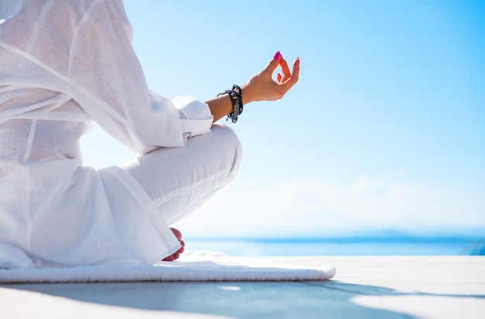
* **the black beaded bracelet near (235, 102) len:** 8 centimetres
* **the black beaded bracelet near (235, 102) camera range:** 179 centimetres
